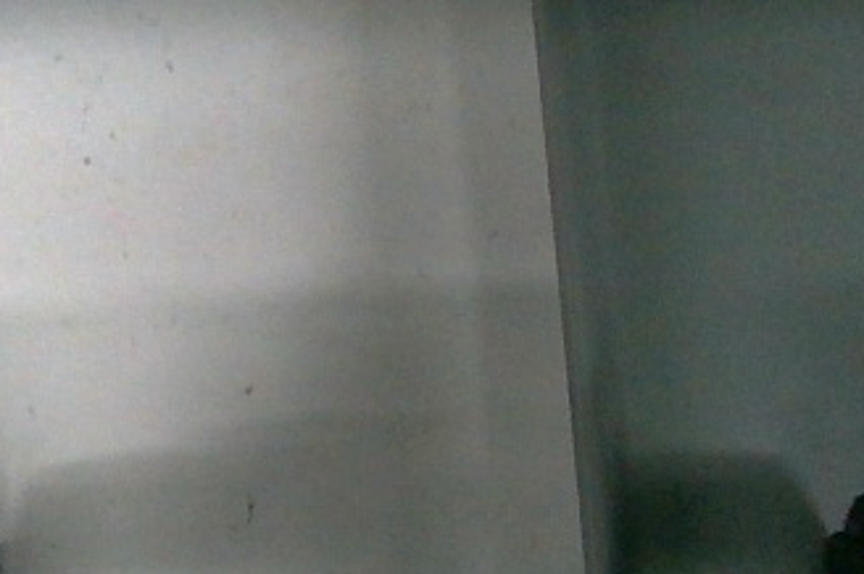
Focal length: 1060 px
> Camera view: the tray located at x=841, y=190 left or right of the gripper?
The tray located at x=841, y=190? right.
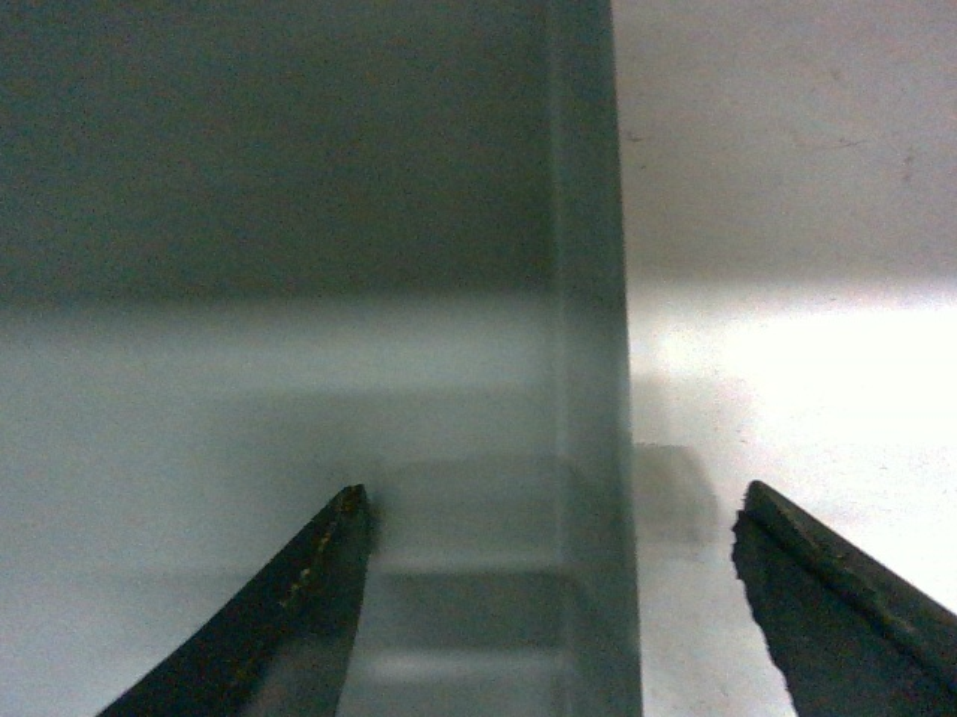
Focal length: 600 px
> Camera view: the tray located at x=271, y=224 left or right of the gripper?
The tray located at x=271, y=224? left.
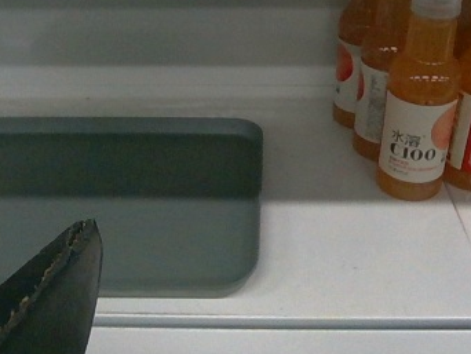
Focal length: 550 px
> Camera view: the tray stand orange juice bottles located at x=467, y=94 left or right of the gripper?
The tray stand orange juice bottles located at x=467, y=94? right.
